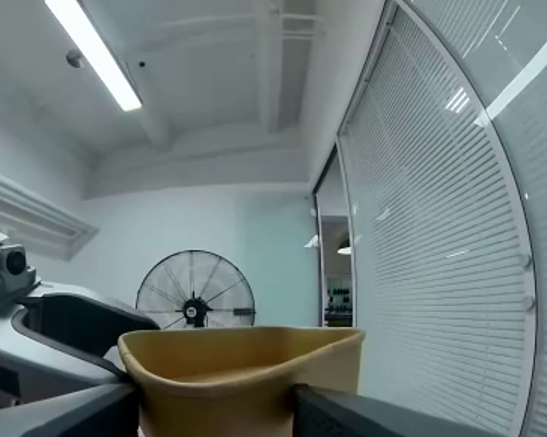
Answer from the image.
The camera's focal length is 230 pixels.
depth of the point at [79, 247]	7.7 ft
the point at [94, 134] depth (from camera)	8.4 ft
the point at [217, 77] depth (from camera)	8.1 ft
